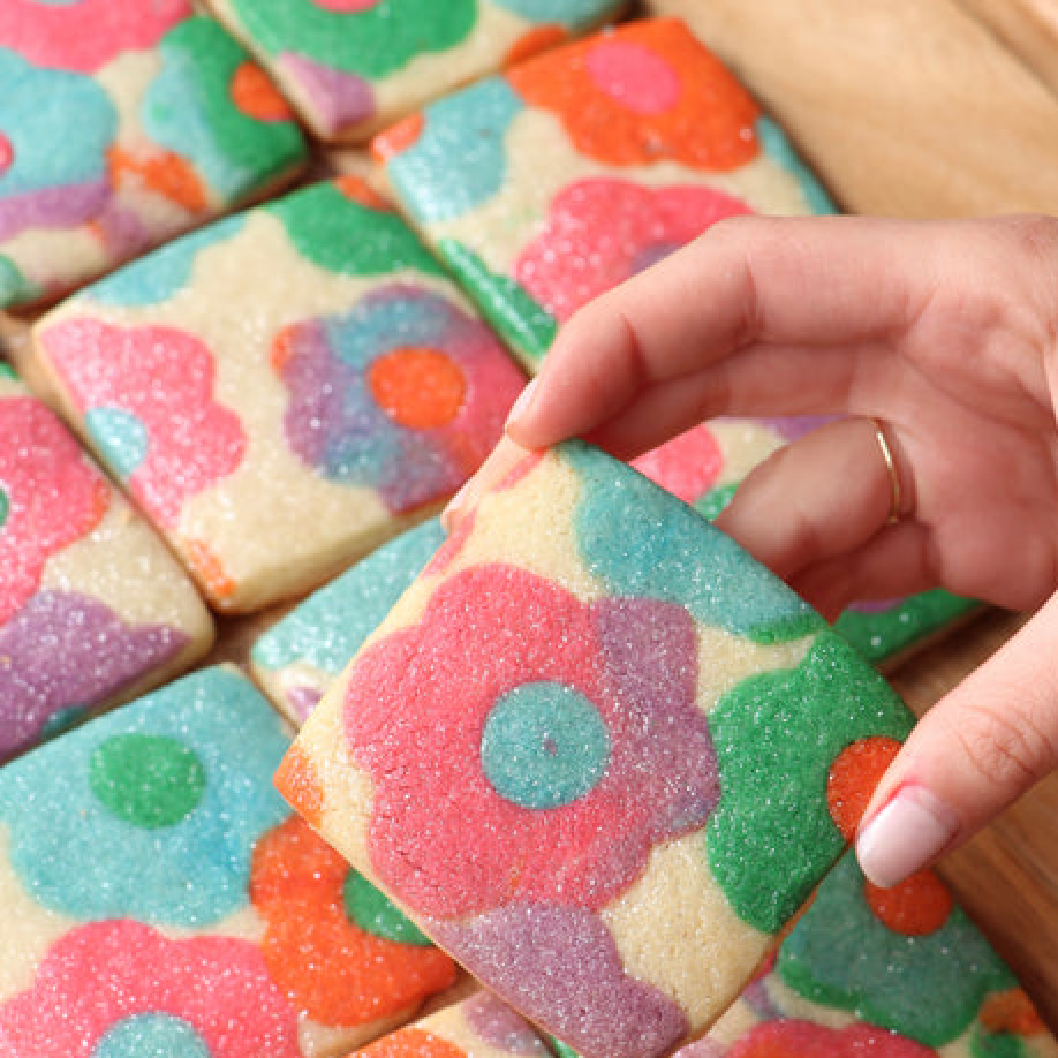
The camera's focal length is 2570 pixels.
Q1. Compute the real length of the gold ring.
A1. 0.7 inches

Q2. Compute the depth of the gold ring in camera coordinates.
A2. 17.2 inches

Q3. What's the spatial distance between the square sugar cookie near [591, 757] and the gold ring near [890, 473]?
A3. 4.0 inches

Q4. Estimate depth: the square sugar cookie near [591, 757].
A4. 14.3 inches

